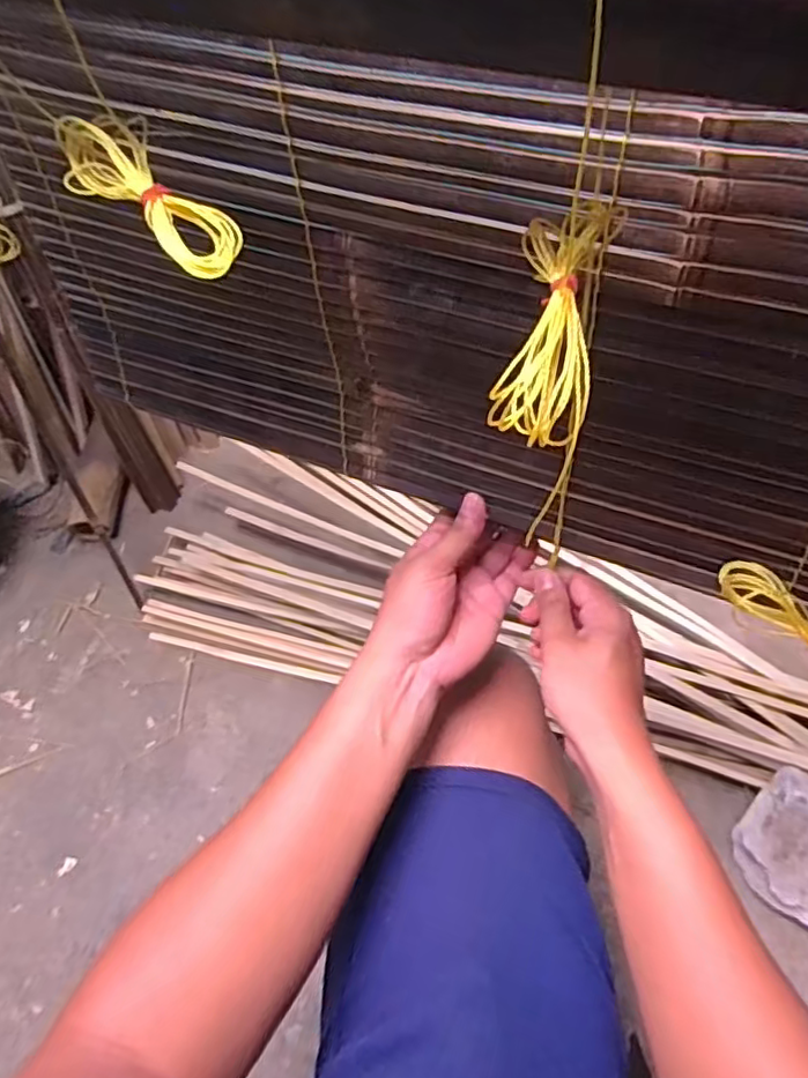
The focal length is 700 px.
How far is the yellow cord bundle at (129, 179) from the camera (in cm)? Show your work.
Opposite edges: (56, 127), (239, 256)
Real span ≈ 8.9 cm
Span in the image = √((239 - 56)² + (256 - 127)²) = 224 px
Depth = focal length × real span / span in the image = 700 × 8.9 / 224 = 27.8 cm
